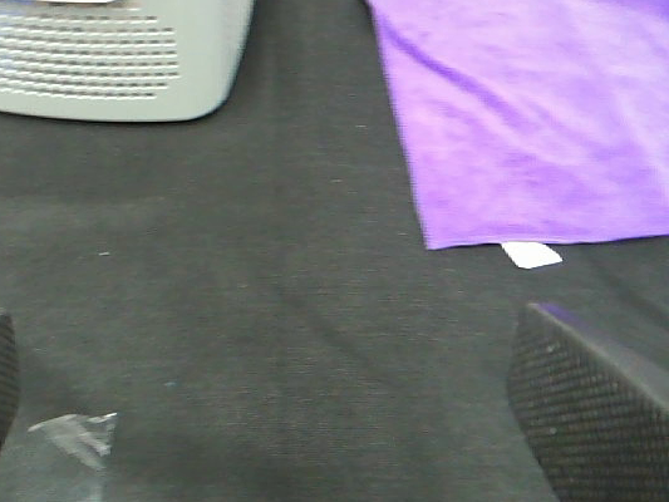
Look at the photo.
finger alignment to the basket near (92, 26) (mm; positive means right and down) ... [-113, -25]
